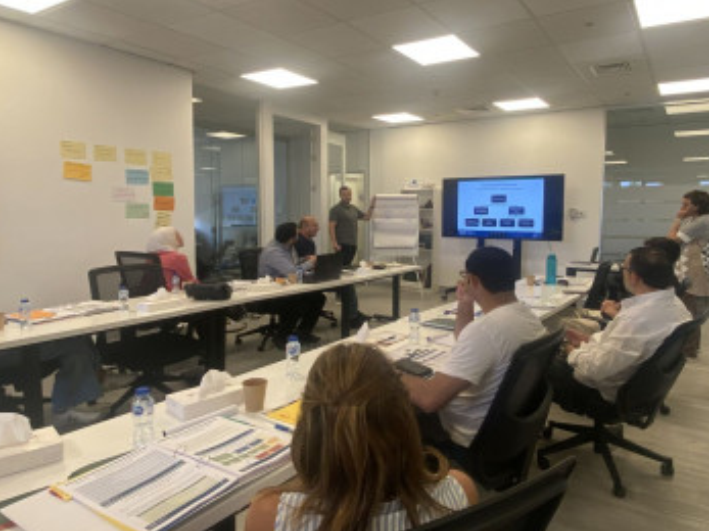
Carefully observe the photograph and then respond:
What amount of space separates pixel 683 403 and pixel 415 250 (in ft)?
16.1

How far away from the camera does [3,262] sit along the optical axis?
14.1 ft

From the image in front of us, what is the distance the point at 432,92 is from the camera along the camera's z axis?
5.94m

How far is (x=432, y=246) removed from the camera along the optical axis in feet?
26.9

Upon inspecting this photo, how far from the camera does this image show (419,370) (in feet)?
6.36

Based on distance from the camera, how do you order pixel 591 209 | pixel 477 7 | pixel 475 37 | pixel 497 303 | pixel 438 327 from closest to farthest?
pixel 497 303 → pixel 438 327 → pixel 477 7 → pixel 475 37 → pixel 591 209

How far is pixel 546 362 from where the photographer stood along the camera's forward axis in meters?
1.78

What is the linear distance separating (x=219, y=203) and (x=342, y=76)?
4.03 meters

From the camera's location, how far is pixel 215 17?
12.4 feet

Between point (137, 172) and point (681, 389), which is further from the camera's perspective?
point (137, 172)

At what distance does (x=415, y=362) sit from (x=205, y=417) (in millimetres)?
845

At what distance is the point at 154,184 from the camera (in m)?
5.18

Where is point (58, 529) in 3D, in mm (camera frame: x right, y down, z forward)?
(-603, 543, 1093)

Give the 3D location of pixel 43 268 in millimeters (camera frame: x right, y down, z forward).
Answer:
(-2671, 11, 4511)

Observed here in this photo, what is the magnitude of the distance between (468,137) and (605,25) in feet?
13.3

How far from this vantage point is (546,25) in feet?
12.1

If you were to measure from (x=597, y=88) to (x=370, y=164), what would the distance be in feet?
13.7

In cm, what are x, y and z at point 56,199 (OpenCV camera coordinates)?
(-260, -60, 453)

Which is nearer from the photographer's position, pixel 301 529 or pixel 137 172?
pixel 301 529

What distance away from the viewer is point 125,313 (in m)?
3.32

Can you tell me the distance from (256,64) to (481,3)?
251cm

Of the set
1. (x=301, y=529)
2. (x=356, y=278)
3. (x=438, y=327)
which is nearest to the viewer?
(x=301, y=529)

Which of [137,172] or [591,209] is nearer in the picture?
[137,172]
